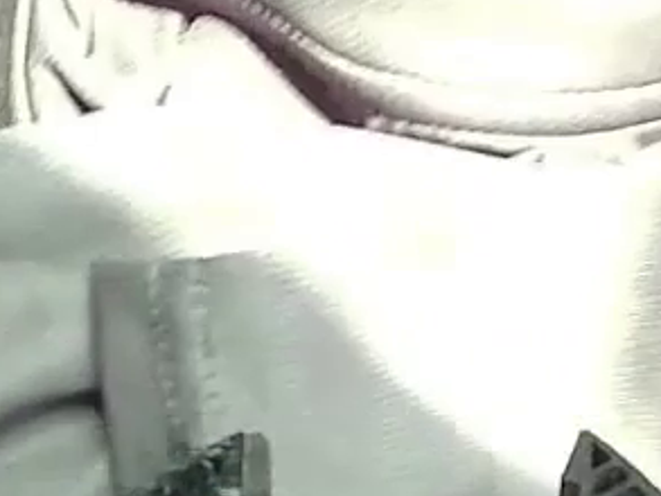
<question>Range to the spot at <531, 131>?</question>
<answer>21.2 cm.</answer>
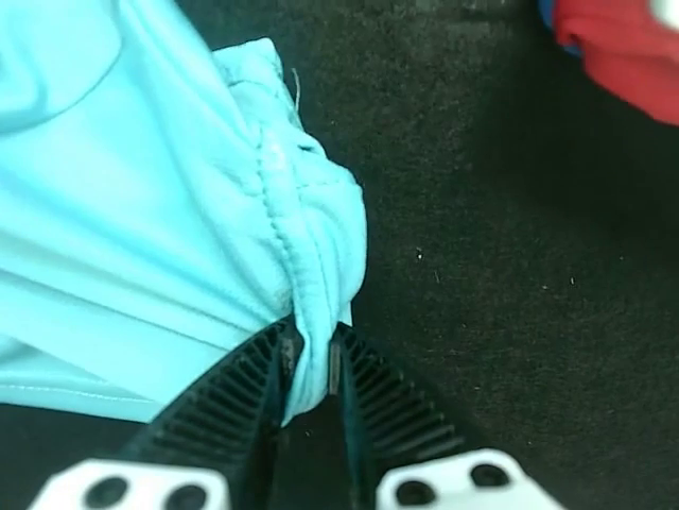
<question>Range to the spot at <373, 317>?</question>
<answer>17.5 cm.</answer>
